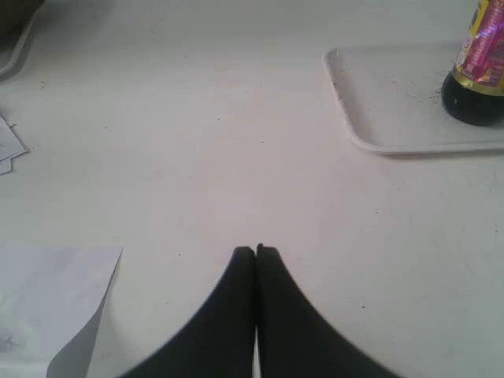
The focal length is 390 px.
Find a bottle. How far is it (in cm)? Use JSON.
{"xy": [473, 87], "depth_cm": 35.2}
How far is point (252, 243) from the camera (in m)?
0.28
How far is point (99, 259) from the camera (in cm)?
27.2
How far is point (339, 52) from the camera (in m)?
0.48
